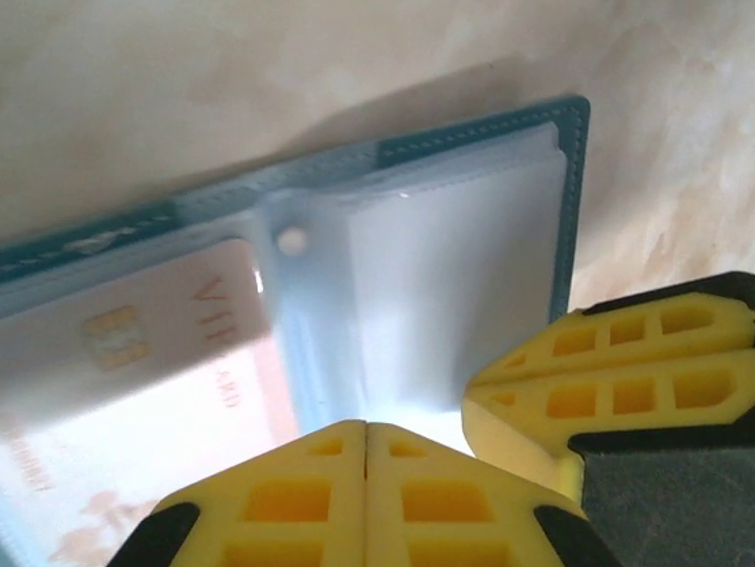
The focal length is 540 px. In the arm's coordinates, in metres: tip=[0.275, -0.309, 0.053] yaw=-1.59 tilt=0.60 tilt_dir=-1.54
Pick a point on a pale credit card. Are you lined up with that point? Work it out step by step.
Pale credit card: pixel (168, 330)
Going straight down, the gripper lands at: (290, 366)
Gap right in the picture ≈ -0.023 m
Gap up in the picture ≈ 0.017 m
Picture right, in the arm's axes = (cos(yaw), sin(yaw)) = (cos(-1.59), sin(-1.59)) = (-0.019, -1.000)
Picture up, in the arm's axes = (-sin(yaw), cos(yaw)) = (1.000, -0.019)
Move = gap right * picture right + gap up * picture up = -0.023 * (-0.019, -1.000) + 0.017 * (1.000, -0.019) = (0.017, 0.023) m
New position = tip + move = (0.275, -0.309) + (0.017, 0.023) = (0.292, -0.286) m
Distance to move = sqrt(0.017^2 + 0.023^2) = 0.029 m
Lined up (within 0.02 m)? 0.029 >= 0.02, so no
